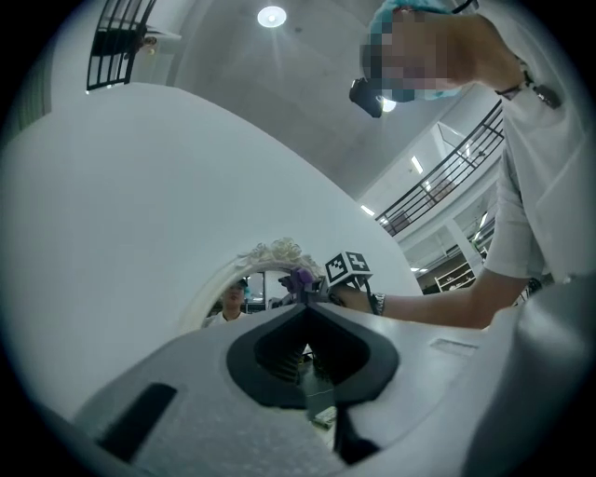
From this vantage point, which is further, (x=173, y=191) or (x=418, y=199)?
(x=418, y=199)

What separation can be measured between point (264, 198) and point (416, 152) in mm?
5273

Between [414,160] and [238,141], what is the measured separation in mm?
5174

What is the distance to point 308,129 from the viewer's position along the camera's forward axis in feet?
10.902

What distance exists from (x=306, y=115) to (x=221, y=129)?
11.205 ft

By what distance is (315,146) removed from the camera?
3670 mm

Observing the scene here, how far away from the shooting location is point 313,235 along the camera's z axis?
2.045ft

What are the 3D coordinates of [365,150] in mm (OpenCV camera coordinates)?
(1910, -2578, 3548)

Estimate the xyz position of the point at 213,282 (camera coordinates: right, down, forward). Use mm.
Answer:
(-195, 101, 279)

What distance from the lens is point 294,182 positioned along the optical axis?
33.70 inches

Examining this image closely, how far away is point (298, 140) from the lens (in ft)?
11.538

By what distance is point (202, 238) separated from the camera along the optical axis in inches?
12.84

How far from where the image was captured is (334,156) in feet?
12.492

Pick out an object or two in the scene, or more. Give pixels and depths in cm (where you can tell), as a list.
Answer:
- cloth (301, 279): 41.0 cm
- mirror (245, 289)

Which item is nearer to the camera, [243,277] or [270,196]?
[243,277]

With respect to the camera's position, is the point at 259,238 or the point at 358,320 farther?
the point at 259,238

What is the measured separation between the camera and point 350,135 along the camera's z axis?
134.19 inches

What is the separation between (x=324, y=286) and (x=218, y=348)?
1.071ft
